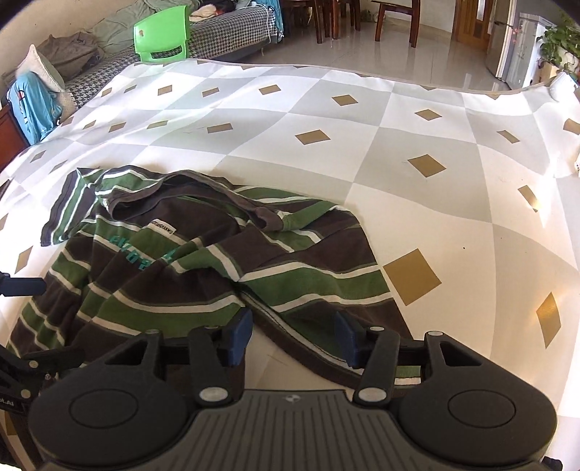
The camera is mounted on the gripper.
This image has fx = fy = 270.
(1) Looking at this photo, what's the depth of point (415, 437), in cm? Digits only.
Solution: 4.2
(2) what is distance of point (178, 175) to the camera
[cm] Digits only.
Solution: 27.4
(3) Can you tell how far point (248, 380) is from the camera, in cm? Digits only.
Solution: 18.1
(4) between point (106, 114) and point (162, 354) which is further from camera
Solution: point (106, 114)
